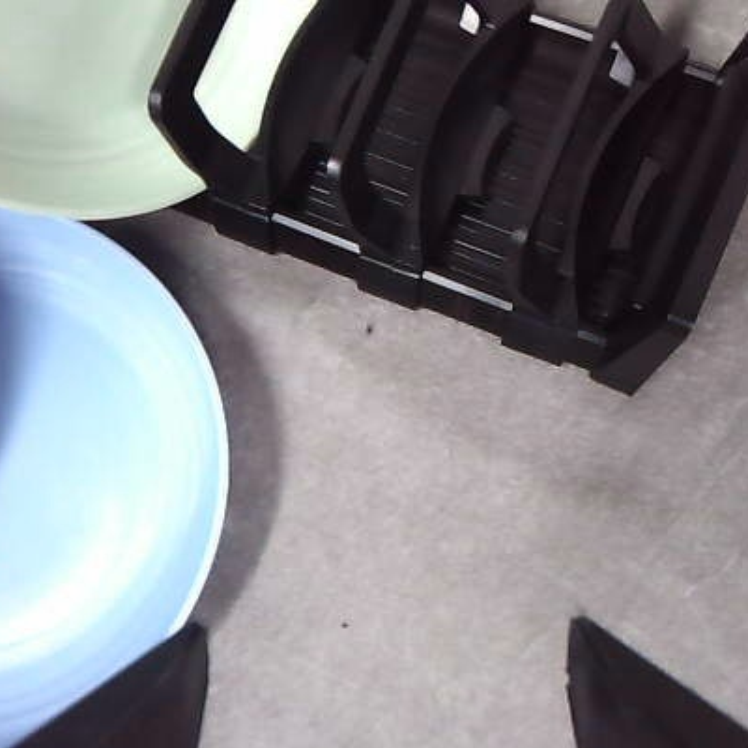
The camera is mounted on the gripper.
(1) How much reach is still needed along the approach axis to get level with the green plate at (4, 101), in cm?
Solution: 19.4 cm
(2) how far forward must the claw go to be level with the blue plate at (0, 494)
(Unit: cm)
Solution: 17.5 cm
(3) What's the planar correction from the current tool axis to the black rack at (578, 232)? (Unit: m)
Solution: 0.065 m right, then 0.036 m up
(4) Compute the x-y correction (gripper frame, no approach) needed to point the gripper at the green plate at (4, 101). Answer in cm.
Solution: 12.4 cm left, then 7.7 cm up
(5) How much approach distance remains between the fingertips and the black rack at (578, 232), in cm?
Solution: 18.5 cm
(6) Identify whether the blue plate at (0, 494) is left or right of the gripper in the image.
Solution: left
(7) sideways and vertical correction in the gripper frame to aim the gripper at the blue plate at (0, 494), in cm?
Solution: 13.9 cm left, then 5.5 cm down
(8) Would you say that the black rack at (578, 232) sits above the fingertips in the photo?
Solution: yes
